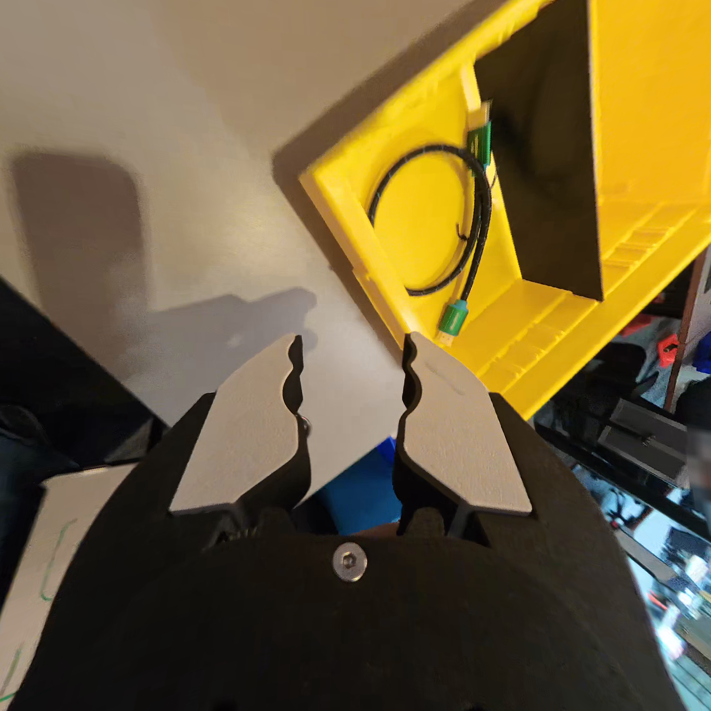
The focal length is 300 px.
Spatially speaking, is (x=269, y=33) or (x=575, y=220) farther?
(x=575, y=220)

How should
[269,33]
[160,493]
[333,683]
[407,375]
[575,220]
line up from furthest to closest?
[575,220]
[269,33]
[407,375]
[160,493]
[333,683]

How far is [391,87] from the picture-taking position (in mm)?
195

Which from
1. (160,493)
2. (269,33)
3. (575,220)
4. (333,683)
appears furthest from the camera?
(575,220)

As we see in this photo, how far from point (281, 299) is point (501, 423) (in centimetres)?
17.3

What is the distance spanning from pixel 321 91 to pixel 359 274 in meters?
0.110

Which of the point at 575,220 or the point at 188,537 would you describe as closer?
the point at 188,537

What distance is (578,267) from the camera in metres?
0.245

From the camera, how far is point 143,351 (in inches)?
7.45

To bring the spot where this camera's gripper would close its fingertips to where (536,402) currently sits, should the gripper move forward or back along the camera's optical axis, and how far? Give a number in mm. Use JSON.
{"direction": "forward", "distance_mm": 80}

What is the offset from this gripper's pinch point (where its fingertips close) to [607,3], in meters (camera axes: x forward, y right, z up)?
(0.086, 0.195, 0.263)

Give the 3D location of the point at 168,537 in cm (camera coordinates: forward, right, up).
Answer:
(5.7, -3.6, -3.5)

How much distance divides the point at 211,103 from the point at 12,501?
859mm

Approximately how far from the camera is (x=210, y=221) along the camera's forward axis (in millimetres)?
180

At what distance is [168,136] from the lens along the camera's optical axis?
15.8 cm

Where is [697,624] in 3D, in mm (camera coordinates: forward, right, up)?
(3984, 4572, -3593)

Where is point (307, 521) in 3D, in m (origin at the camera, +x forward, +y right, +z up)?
(0.597, -0.097, -0.332)

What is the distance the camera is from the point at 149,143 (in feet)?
0.510

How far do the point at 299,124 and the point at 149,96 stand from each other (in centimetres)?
7.7

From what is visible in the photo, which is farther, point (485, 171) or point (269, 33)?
point (485, 171)

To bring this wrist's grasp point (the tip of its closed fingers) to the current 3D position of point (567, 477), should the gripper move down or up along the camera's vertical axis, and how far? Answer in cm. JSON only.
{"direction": "down", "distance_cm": 3.6}

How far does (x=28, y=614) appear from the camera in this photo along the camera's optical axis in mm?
329

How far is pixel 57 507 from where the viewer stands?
415mm

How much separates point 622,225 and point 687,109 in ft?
0.280

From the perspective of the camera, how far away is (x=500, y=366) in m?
0.258

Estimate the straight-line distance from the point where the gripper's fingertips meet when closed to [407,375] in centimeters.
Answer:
4.9

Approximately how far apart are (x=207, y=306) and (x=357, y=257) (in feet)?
0.339
